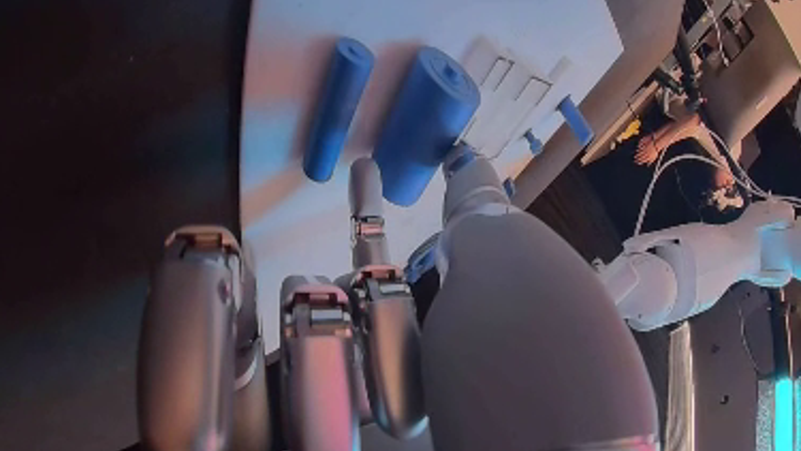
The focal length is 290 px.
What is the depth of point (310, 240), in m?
0.18
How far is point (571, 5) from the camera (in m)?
0.14
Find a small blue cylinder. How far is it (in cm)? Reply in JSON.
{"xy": [349, 71], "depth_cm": 8.4}
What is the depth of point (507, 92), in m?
0.16
